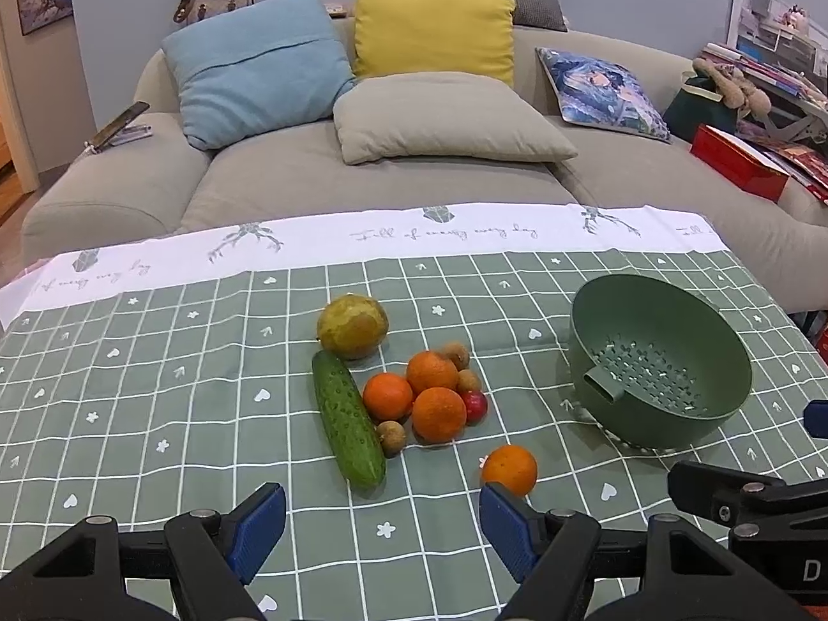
1. For this image, determine the depth of the yellow-green round fruit at (353, 325). [cm]
44.0 cm from the camera.
2. Does a 3 cm opening suffice to grasp the yellow-green round fruit at (353, 325) across its width? Yes or no?
No.
3. please estimate depth for the small brown fruit at (392, 434)
[cm]
The small brown fruit at (392, 434) sits about 38.6 cm away.
4. Which has the larger distance to the camera, the cucumber at (349, 429) or the green colander at (661, 368)?
The green colander, I'd say.
